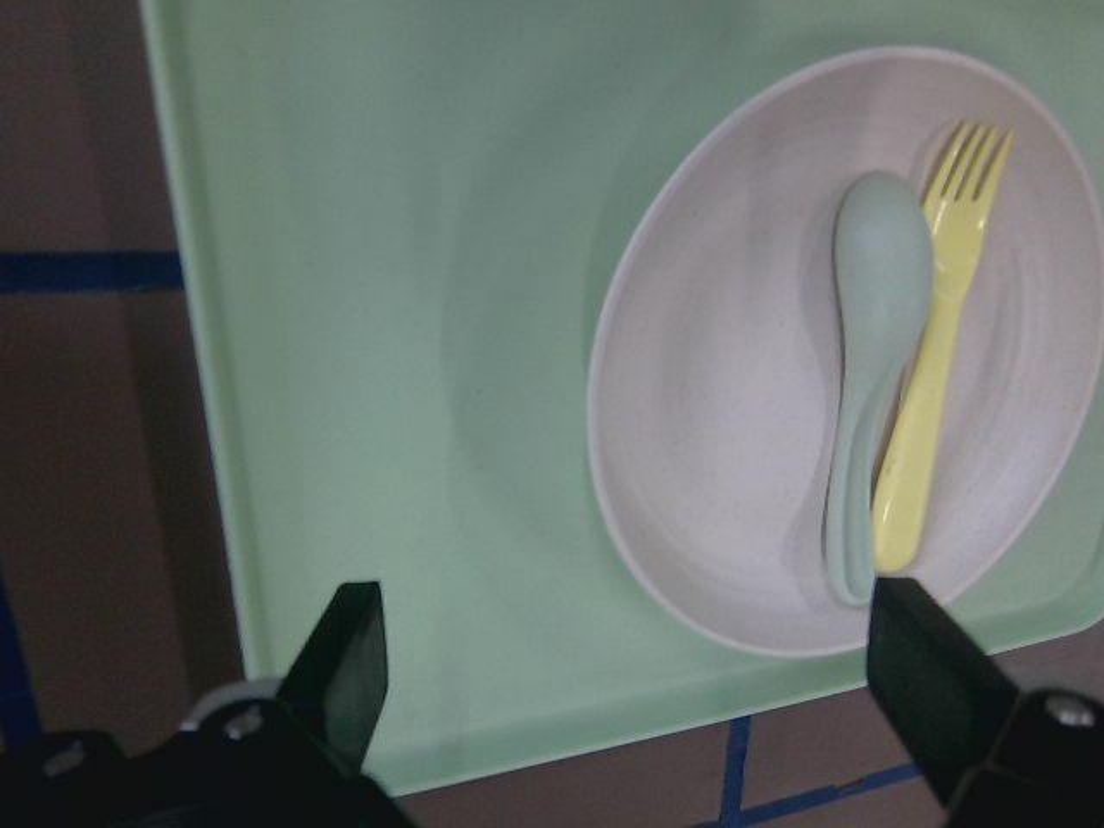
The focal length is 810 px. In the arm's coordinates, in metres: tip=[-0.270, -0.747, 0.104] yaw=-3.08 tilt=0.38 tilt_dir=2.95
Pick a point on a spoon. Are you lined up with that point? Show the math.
Spoon: at (884, 240)
Going straight down, the gripper lands at: (488, 443)
Error right in the image ≈ 0.133 m
Error up in the image ≈ 0.058 m
Image right, in the arm's axes = (cos(yaw), sin(yaw)) = (cos(-3.08), sin(-3.08)) = (-0.998, -0.062)
Image up, in the arm's axes = (-sin(yaw), cos(yaw)) = (0.062, -0.998)
Move = error right * image right + error up * image up = 0.133 * (-0.998, -0.062) + 0.058 * (0.062, -0.998) = (-0.129, -0.066) m
New position = tip + move = (-0.270, -0.747) + (-0.129, -0.066) = (-0.399, -0.813) m
Distance to move = sqrt((-0.129)^2 + (-0.066)^2) = 0.145 m
Lined up (within 0.02 m)? 0.145 >= 0.02, so no
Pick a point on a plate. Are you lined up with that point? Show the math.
Plate: at (715, 361)
Going straight down, the gripper lands at: (488, 443)
Error right in the image ≈ 0.079 m
Error up in the image ≈ 0.019 m
Image right, in the arm's axes = (cos(yaw), sin(yaw)) = (cos(-3.08), sin(-3.08)) = (-0.998, -0.062)
Image up, in the arm's axes = (-sin(yaw), cos(yaw)) = (0.062, -0.998)
Move = error right * image right + error up * image up = 0.079 * (-0.998, -0.062) + 0.019 * (0.062, -0.998) = (-0.078, -0.024) m
New position = tip + move = (-0.270, -0.747) + (-0.078, -0.024) = (-0.348, -0.771) m
Distance to move = sqrt((-0.078)^2 + (-0.024)^2) = 0.082 m
Lined up (within 0.02 m)? 0.082 >= 0.02, so no
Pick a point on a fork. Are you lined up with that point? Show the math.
Fork: at (963, 185)
Going straight down, the gripper lands at: (488, 443)
Error right in the image ≈ 0.166 m
Error up in the image ≈ 0.074 m
Image right, in the arm's axes = (cos(yaw), sin(yaw)) = (cos(-3.08), sin(-3.08)) = (-0.998, -0.062)
Image up, in the arm's axes = (-sin(yaw), cos(yaw)) = (0.062, -0.998)
Move = error right * image right + error up * image up = 0.166 * (-0.998, -0.062) + 0.074 * (0.062, -0.998) = (-0.161, -0.084) m
New position = tip + move = (-0.270, -0.747) + (-0.161, -0.084) = (-0.431, -0.831) m
Distance to move = sqrt((-0.161)^2 + (-0.084)^2) = 0.182 m
Lined up (within 0.02 m)? 0.182 >= 0.02, so no
